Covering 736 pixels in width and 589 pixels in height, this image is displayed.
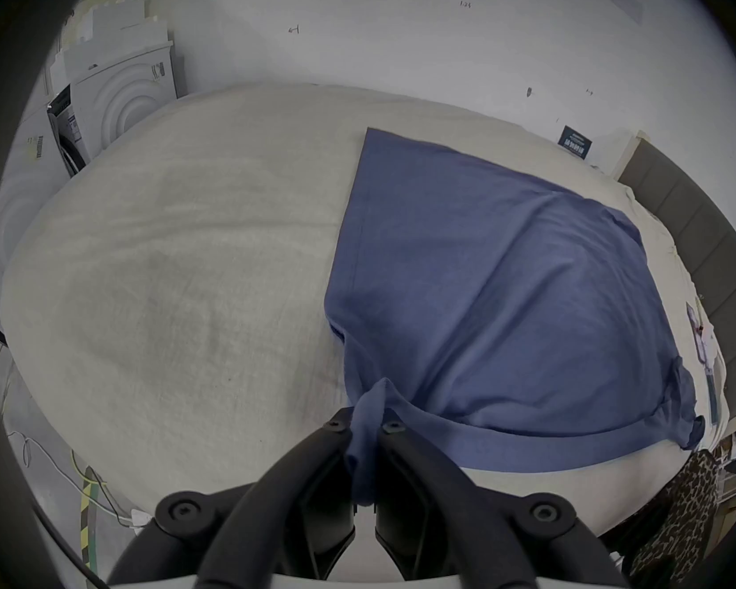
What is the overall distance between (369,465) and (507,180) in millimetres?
433

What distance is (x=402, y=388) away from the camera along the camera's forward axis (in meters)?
0.154

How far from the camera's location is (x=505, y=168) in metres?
0.381

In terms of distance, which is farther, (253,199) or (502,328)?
(253,199)

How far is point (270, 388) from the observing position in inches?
5.74

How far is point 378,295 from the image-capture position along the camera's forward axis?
0.633 feet

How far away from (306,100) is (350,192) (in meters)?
0.486

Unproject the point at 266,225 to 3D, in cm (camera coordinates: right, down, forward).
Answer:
(-9.9, -6.7, 22.6)

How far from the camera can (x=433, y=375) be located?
0.163 meters

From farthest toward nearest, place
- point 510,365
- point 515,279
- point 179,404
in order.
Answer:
point 515,279
point 510,365
point 179,404

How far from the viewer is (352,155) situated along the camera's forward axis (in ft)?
1.060

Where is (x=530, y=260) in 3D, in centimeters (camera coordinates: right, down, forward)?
(18.0, -3.9, 24.0)

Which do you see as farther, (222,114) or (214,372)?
(222,114)

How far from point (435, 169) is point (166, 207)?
362mm

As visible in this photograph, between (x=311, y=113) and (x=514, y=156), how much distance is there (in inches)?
17.85

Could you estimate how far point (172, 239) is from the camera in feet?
0.676

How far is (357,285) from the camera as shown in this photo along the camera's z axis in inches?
7.72

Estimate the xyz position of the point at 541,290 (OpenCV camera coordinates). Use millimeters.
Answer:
(178, -5, 219)

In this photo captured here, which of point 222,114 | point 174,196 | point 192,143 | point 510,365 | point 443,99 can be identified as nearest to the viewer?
point 510,365

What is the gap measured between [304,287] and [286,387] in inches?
3.07

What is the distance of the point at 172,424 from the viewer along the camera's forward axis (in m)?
0.119

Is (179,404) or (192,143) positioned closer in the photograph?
(179,404)

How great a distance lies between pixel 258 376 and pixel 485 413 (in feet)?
0.507
